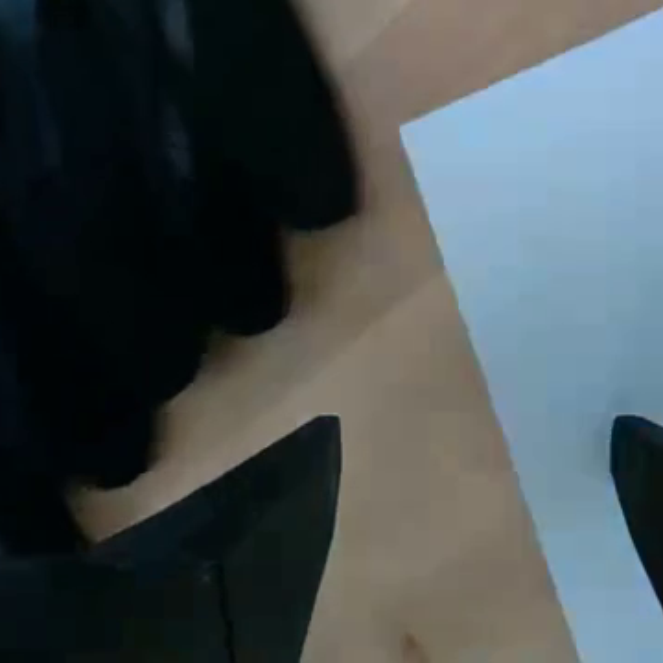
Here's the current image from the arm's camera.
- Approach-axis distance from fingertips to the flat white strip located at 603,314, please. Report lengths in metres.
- 0.006 m
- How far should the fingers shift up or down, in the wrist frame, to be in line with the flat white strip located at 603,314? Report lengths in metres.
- up 0.022 m
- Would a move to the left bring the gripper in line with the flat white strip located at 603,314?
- no
